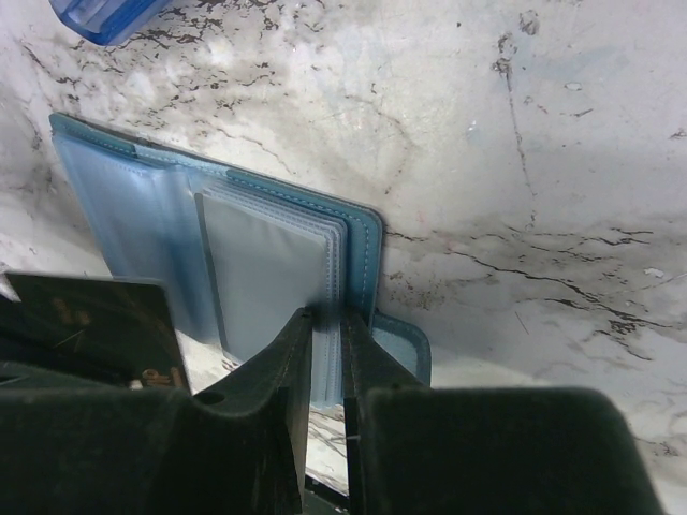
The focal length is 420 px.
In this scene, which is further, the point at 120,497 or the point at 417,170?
the point at 417,170

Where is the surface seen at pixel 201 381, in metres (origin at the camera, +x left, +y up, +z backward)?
(0.094, -0.078, -0.269)

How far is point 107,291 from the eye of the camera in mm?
151

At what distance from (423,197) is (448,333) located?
49 millimetres

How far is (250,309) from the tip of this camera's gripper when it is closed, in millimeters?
38

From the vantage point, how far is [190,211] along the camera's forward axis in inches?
6.17

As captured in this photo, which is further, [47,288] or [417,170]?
[47,288]

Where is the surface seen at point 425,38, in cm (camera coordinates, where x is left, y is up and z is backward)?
(-1.7, 4.9, -9.1)

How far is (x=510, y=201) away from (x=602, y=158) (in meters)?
0.022

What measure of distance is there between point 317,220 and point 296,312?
3.1cm

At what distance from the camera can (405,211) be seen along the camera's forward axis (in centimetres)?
12.0

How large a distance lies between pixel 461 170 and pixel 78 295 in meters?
0.141

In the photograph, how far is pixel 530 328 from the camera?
12.0 centimetres

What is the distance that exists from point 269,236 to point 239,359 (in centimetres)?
8.4

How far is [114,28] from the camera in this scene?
115 millimetres

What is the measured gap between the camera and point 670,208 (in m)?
0.086

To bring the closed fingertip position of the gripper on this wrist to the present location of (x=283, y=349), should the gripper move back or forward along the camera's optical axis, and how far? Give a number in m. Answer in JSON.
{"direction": "back", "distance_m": 0.047}

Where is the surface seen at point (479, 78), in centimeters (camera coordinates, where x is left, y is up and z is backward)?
(-2.9, 3.9, -9.1)

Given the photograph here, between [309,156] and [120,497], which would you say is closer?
[120,497]

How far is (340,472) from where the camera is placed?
0.242 meters

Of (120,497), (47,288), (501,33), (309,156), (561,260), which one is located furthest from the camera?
(47,288)

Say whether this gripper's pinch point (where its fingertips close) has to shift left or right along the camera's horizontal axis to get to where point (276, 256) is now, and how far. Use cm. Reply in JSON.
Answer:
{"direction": "left", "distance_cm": 1.8}

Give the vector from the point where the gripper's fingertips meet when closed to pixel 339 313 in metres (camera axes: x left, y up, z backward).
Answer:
(-0.003, 0.001, 0.004)

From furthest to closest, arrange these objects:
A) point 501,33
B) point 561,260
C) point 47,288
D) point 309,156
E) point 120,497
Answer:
point 47,288, point 309,156, point 561,260, point 501,33, point 120,497

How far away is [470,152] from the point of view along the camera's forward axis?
101 millimetres

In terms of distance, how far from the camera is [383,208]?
0.402 feet
